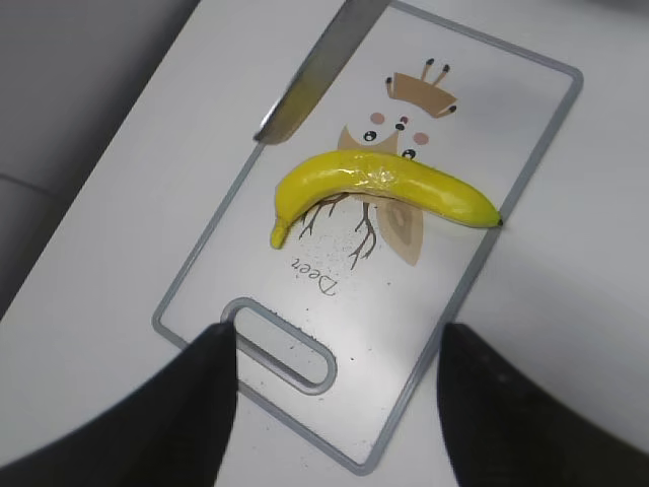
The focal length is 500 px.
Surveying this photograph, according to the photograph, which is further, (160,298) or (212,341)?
(160,298)

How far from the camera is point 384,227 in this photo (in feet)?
1.35

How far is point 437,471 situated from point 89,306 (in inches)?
13.15

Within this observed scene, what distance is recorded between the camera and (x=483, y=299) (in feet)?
1.28

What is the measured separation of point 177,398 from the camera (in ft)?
0.31

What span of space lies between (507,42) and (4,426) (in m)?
0.56

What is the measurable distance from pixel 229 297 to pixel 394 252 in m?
0.15

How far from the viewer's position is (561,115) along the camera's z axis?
403mm

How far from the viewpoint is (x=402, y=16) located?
0.45 metres

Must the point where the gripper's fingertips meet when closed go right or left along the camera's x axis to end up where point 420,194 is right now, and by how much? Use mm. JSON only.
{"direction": "right", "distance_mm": 69}

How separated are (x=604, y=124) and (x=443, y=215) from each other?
14.8 cm

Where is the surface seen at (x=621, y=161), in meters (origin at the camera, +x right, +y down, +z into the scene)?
(0.227, -0.051, 0.388)

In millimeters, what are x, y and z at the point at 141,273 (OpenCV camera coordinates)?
(-172, 42, 460)

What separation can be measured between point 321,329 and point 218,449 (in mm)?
301

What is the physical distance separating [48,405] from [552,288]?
1.462 ft

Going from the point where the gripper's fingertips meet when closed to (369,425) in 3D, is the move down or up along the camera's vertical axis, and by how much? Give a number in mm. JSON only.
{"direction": "down", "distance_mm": 120}

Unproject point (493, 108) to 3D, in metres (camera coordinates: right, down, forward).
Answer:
(0.137, -0.100, 0.415)

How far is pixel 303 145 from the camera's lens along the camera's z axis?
1.460 feet

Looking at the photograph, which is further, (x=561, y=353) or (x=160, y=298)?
(x=160, y=298)

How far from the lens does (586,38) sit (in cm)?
41.2

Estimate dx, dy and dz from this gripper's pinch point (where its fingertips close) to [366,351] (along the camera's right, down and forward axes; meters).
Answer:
(0.029, 0.066, 0.277)

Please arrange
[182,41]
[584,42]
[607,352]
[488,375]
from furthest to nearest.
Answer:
[182,41] → [584,42] → [607,352] → [488,375]

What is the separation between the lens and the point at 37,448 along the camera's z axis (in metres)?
0.07

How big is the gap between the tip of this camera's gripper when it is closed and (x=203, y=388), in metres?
0.03

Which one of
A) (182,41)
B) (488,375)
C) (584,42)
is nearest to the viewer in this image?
(488,375)

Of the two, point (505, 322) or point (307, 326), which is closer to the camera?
point (505, 322)

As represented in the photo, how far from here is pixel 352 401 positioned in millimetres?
393
